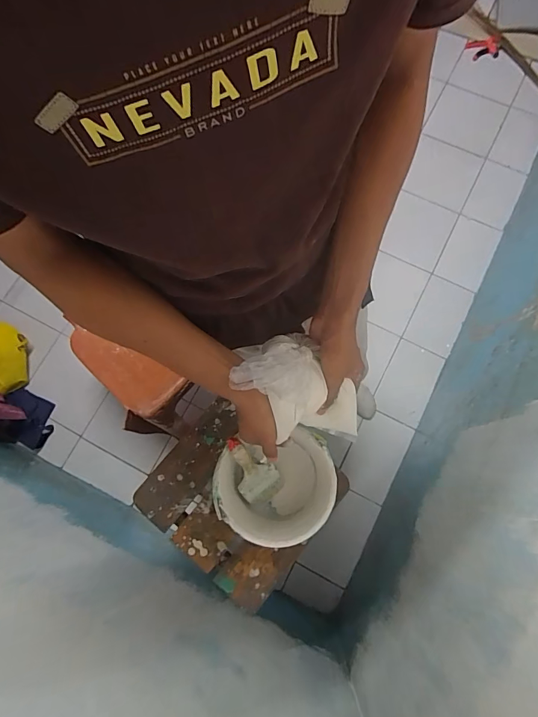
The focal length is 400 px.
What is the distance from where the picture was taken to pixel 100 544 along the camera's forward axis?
1.00 meters

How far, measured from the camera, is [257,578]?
68.8cm

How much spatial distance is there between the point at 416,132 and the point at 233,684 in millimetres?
892

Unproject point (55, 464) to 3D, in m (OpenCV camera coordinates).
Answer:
(-0.744, 0.369, 1.378)

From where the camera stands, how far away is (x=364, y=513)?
4.490ft

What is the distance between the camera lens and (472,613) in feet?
2.13

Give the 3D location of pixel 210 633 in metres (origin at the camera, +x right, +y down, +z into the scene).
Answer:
(-0.125, 0.584, 0.841)

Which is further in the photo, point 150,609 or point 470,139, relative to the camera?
point 470,139

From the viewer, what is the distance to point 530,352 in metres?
0.89

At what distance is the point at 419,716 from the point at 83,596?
62.0 centimetres

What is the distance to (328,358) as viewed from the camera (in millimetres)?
491

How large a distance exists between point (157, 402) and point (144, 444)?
46.1cm

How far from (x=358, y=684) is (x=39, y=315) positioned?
1545 mm

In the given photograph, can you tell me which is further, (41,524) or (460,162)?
(460,162)

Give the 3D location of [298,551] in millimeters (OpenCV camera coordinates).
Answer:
(52, 337, 692)

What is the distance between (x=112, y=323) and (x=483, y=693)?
2.232ft

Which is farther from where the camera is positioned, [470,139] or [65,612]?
[470,139]

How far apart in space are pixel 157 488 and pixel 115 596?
0.930 ft

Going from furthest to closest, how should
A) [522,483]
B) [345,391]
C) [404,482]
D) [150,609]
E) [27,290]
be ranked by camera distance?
[27,290] > [404,482] > [150,609] > [522,483] > [345,391]

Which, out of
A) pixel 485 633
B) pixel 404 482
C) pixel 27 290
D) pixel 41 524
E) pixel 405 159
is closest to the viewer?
pixel 405 159

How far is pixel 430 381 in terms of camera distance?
1.42m

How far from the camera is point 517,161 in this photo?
1617 mm

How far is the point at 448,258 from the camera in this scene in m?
1.55
